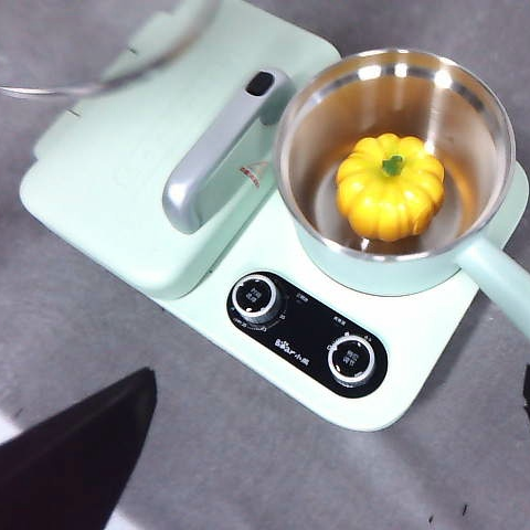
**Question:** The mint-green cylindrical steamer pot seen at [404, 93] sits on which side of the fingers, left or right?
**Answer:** right

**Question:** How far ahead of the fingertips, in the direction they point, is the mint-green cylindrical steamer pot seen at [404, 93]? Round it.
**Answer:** approximately 27 centimeters

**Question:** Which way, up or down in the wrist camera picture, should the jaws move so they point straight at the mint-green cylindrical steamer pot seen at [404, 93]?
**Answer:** up

